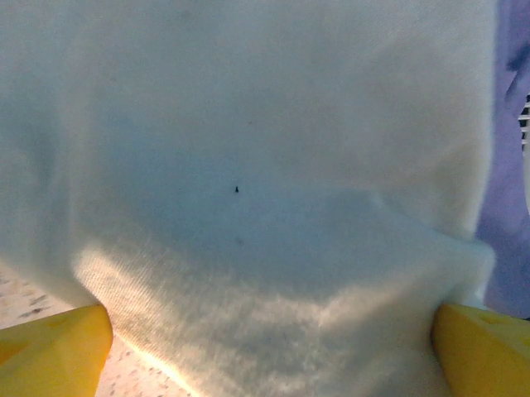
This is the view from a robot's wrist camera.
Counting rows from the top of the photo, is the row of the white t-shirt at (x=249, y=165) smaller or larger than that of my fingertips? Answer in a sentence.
The row number is smaller for the white t-shirt at (x=249, y=165).

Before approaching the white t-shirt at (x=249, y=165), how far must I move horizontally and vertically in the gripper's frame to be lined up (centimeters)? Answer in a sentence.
The sideways and vertical offset from the gripper's axis to the white t-shirt at (x=249, y=165) is 0.7 cm left and 3.8 cm up.

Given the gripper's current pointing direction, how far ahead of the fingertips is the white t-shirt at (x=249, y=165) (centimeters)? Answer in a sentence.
The forward distance from the fingertips along the gripper's axis to the white t-shirt at (x=249, y=165) is 2.5 cm.

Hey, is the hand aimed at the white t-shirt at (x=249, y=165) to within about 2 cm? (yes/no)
no

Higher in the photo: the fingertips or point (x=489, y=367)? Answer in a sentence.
The fingertips are higher in the photo.

